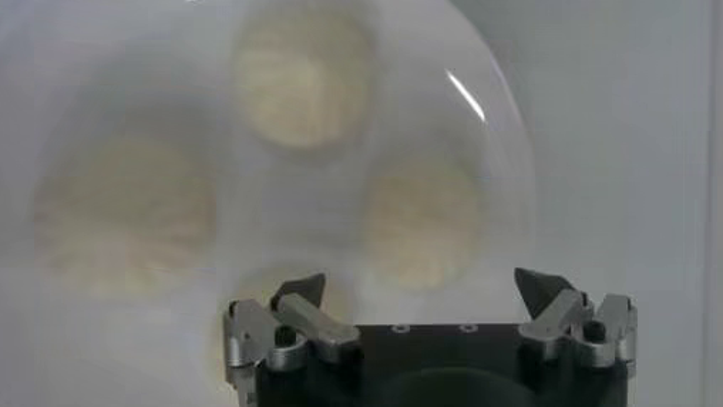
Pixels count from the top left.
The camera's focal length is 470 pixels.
| gripper opening for the baozi (centimeters) | 7.9 |
| estimated depth of the baozi (centimeters) | 30.2 |
